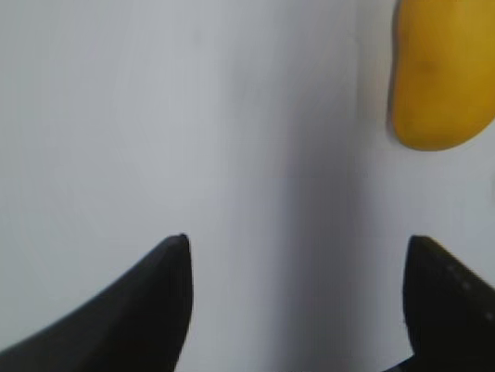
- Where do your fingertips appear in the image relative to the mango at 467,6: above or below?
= below
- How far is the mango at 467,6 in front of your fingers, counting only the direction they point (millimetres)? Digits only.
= 117
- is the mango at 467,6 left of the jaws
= no
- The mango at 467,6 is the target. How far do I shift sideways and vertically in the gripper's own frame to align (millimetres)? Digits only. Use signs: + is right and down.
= 77, -61
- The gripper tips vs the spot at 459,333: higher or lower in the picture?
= higher
